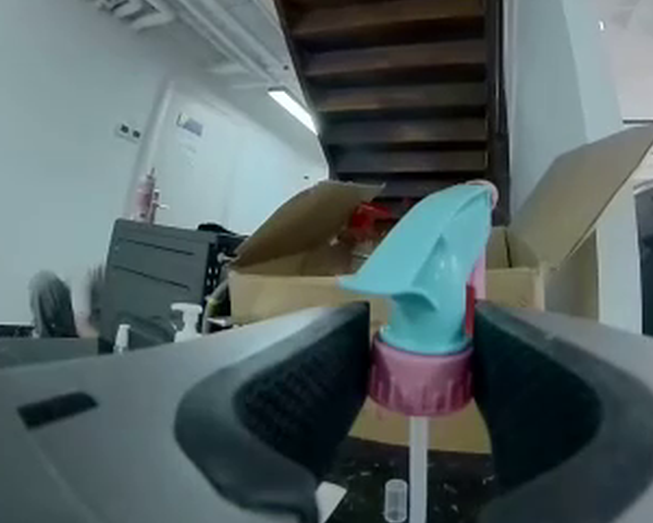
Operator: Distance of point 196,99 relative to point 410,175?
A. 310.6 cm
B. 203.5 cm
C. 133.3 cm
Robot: B. 203.5 cm
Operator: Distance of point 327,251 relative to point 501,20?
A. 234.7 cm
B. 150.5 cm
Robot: B. 150.5 cm
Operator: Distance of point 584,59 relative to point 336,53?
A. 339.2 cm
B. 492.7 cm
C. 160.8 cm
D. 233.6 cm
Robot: C. 160.8 cm
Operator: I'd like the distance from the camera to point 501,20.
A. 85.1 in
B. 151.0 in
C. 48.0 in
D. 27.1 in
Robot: C. 48.0 in
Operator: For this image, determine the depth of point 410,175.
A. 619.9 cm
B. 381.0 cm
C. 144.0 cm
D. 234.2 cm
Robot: D. 234.2 cm
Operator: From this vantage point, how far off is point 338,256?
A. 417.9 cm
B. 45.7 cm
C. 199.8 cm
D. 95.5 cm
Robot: D. 95.5 cm
